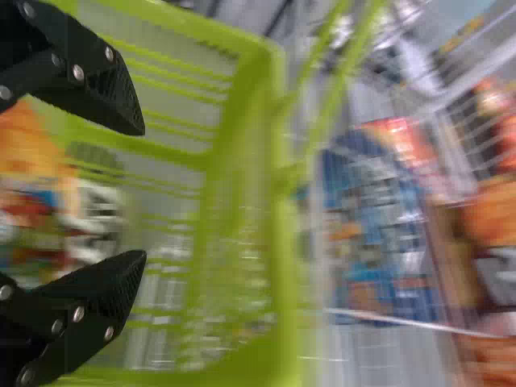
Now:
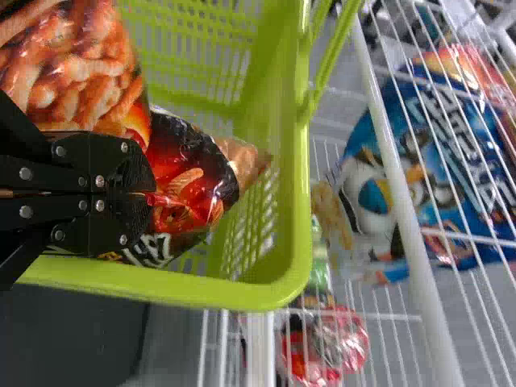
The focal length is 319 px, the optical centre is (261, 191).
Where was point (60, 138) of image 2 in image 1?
on the gripper
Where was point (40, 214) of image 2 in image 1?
on the gripper
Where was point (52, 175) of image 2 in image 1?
on the gripper
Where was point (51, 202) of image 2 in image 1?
on the gripper
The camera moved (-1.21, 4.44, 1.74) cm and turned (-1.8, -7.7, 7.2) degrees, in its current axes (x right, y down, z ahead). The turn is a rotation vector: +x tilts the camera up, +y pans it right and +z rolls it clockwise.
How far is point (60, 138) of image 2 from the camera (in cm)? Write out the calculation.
Match in image 1: it moves with the camera, so can't triangulate
Estimated depth ≈ 11.0 cm
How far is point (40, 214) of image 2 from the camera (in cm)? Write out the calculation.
Match in image 1: it moves with the camera, so can't triangulate
Estimated depth ≈ 9.9 cm
